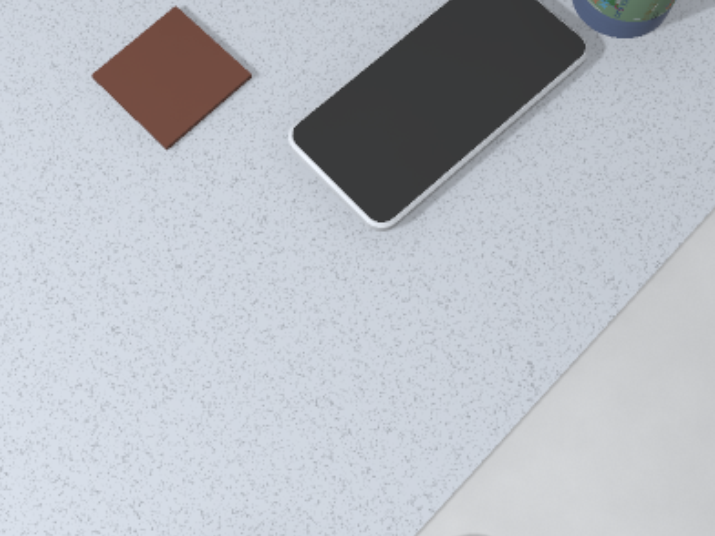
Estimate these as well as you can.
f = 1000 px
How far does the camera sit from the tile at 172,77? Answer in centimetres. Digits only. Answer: 48.2
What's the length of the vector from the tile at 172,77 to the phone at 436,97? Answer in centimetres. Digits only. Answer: 12.9
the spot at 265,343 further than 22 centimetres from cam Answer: Yep
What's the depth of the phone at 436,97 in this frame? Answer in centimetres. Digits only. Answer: 47.8
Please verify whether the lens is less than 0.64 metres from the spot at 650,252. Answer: Yep
